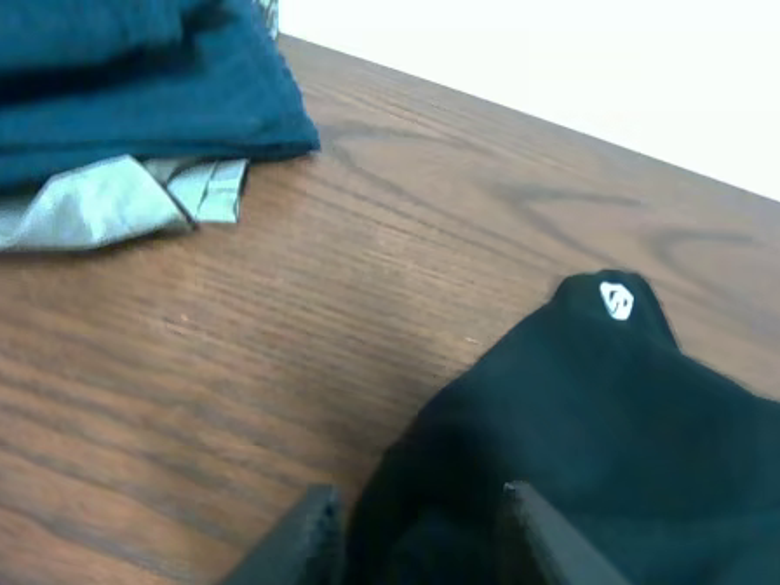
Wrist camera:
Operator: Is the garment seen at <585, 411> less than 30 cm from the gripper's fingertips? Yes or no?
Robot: yes
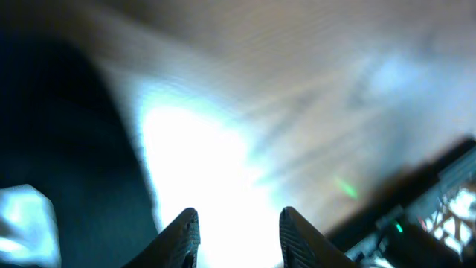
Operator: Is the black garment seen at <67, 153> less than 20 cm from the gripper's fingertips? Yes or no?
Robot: yes
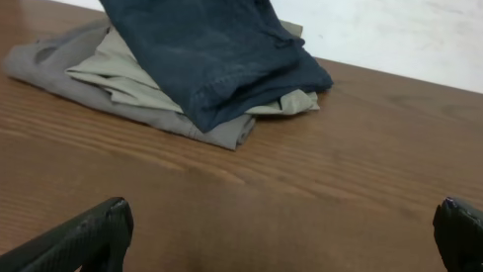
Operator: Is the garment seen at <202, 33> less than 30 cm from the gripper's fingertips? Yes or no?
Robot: no
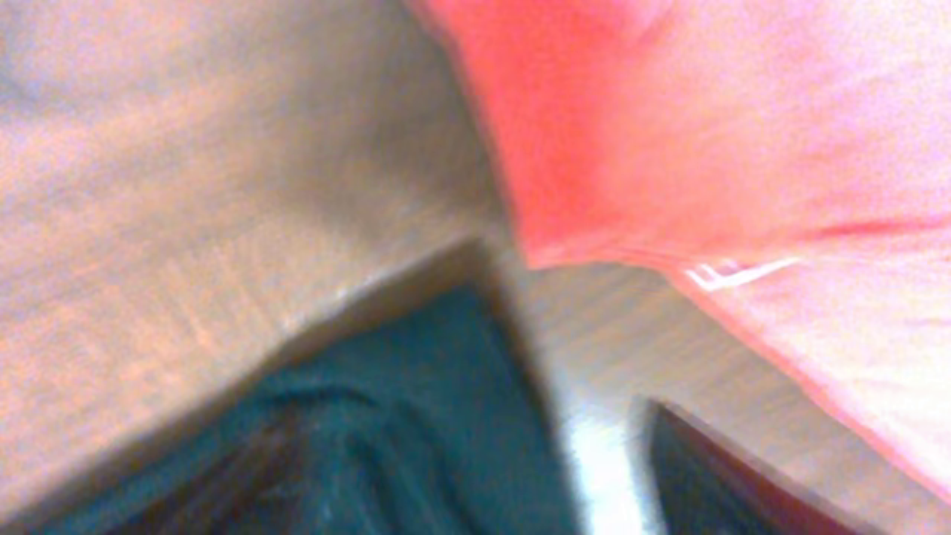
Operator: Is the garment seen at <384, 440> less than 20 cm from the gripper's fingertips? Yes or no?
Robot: yes
